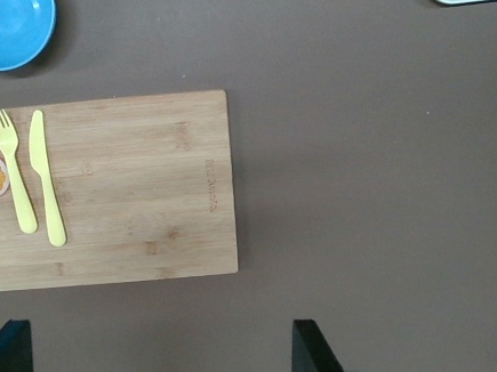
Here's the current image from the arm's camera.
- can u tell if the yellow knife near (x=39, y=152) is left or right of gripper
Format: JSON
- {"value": "left"}
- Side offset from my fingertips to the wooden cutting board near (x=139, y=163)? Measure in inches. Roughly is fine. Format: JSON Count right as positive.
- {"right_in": -2}
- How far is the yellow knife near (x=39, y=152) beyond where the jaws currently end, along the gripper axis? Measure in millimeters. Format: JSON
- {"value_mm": 385}
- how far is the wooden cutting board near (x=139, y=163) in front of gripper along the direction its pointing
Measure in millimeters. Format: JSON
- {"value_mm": 389}
